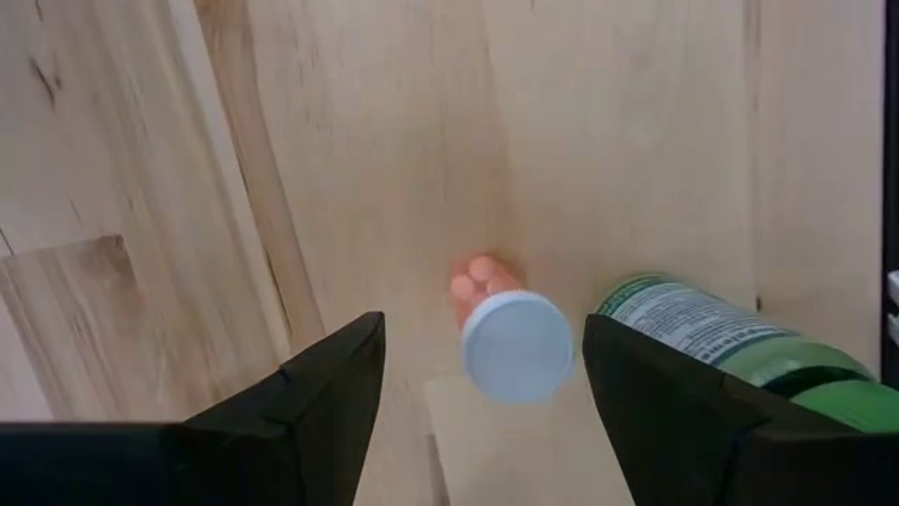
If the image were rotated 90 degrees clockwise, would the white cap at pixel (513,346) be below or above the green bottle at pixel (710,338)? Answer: above
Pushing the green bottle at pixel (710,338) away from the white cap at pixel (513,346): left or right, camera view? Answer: right
